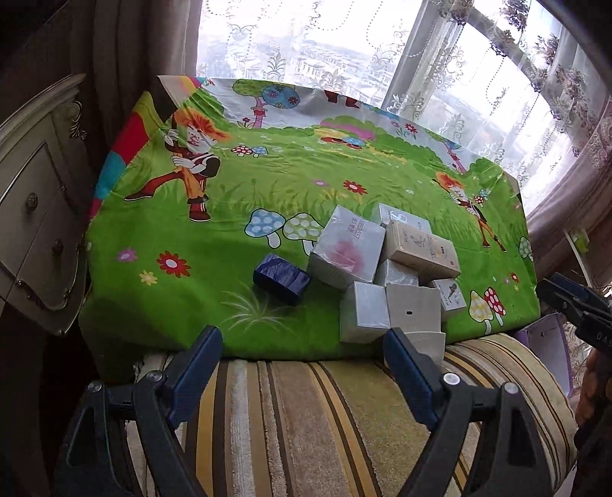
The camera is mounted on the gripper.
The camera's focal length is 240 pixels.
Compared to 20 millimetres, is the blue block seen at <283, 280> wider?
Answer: yes
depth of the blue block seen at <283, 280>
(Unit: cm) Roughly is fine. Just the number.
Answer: 21
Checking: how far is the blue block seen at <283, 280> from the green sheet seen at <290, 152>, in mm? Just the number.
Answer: 277
